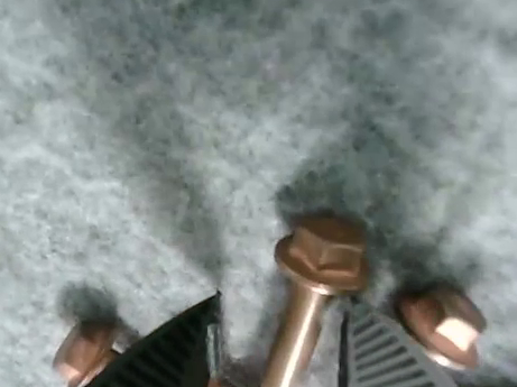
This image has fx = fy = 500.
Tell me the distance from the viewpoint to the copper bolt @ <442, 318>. It's about 10.3 centimetres away.
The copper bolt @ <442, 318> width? Roughly 1.8 centimetres.
